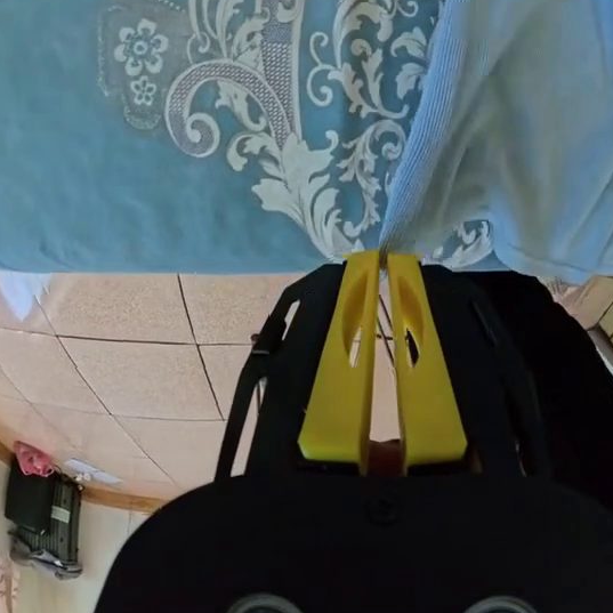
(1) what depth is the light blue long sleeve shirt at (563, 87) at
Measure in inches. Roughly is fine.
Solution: 6 inches
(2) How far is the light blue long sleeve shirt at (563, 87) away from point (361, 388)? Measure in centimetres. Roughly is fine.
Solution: 29 centimetres
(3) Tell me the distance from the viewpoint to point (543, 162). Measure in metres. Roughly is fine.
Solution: 0.21 metres
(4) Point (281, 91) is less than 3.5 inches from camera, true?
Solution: no
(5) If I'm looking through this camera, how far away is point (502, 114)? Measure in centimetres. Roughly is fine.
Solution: 19 centimetres
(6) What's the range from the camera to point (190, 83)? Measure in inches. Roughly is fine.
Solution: 7 inches
